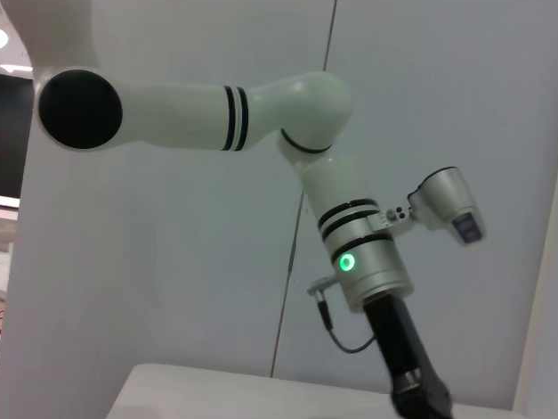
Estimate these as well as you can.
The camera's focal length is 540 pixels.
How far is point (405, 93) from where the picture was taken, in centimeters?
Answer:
75.6
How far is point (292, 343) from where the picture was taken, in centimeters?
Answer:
76.4
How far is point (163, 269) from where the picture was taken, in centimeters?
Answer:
74.3
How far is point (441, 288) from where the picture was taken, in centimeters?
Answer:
78.1
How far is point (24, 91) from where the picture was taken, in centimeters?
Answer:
413.5
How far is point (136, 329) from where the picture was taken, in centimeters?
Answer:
74.4
